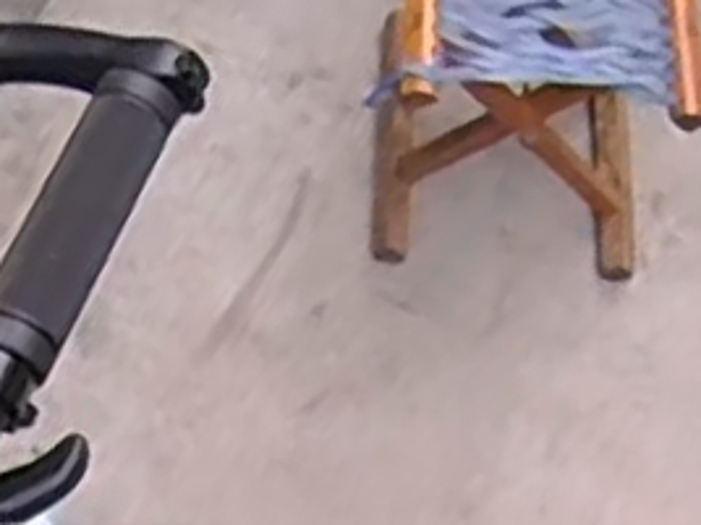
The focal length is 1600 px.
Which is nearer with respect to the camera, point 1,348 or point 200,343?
point 1,348

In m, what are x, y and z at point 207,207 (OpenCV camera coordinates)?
(-0.145, -0.056, 1.627)

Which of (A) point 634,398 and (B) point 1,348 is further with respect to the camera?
(A) point 634,398

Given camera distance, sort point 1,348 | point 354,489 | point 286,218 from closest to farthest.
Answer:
point 1,348
point 354,489
point 286,218

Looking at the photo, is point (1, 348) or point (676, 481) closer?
point (1, 348)

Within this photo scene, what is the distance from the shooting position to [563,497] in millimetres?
1467

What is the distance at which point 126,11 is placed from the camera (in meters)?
1.728

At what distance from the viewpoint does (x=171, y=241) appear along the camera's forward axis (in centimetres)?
160.4

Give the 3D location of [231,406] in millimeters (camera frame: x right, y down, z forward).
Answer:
(-113, 137, 1522)

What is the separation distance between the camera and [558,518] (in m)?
1.453

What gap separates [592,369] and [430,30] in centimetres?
38.8

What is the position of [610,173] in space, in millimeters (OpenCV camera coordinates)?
(271, -93, 1661)

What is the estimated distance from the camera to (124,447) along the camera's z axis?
146.8 cm

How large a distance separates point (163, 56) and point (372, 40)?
1139 mm

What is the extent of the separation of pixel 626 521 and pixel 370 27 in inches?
24.26

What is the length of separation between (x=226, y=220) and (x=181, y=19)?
255 millimetres

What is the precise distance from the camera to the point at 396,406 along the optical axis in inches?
60.28

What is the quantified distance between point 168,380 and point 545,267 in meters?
0.395

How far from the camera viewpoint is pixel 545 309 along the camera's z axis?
5.218ft

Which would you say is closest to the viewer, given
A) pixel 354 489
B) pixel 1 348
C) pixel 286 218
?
pixel 1 348

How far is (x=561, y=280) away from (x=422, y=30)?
339 mm

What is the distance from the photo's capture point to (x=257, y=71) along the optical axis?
1689mm

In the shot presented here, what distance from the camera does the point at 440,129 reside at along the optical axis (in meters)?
1.611
